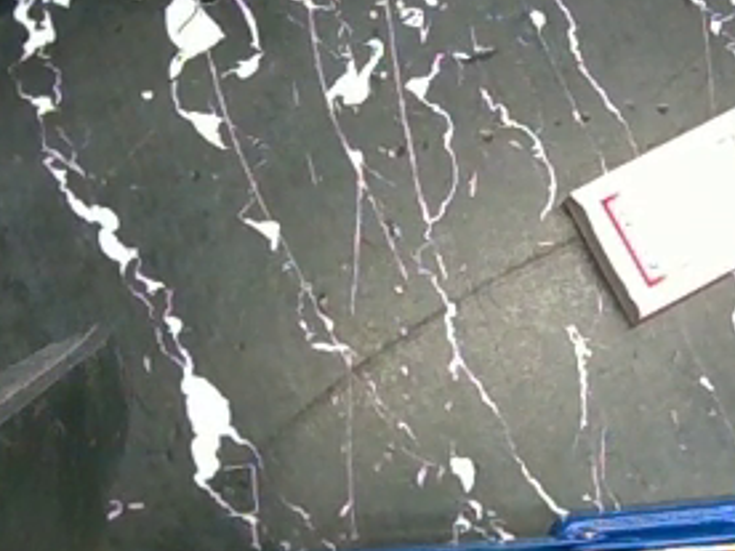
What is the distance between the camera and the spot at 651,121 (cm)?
Approximately 31.7 cm

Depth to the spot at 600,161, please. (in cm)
Approximately 31.6 cm

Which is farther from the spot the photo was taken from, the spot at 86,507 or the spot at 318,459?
The spot at 318,459

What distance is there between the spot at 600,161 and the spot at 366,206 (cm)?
Approximately 6.6 cm

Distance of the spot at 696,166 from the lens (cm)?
Approximately 30.3 cm

